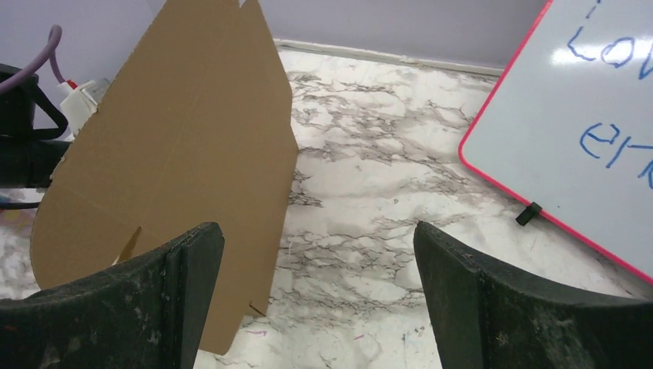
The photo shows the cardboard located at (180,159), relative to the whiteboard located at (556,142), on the left.
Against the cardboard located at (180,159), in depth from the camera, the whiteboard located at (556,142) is farther.
